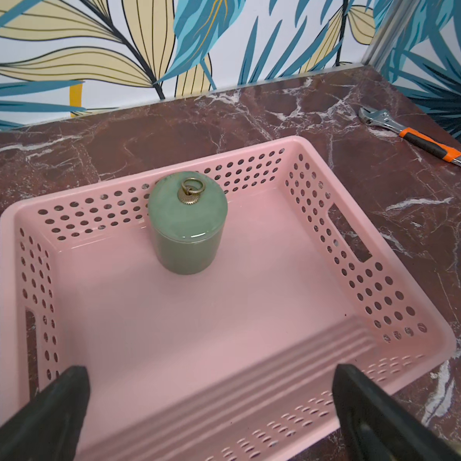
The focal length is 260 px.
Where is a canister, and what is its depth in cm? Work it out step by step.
Position in the image: (186, 228)
Edge pixels: (150, 227), (226, 218)
Apparent span = sqrt((226 - 150)**2 + (227 - 218)**2) = 77 px
Actual span ~ 7.4 cm
Depth = focal length * actual span / apparent span = 260 * 7.4 / 77 = 25.0 cm
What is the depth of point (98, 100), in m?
0.456
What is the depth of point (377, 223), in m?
0.376
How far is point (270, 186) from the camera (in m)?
0.380
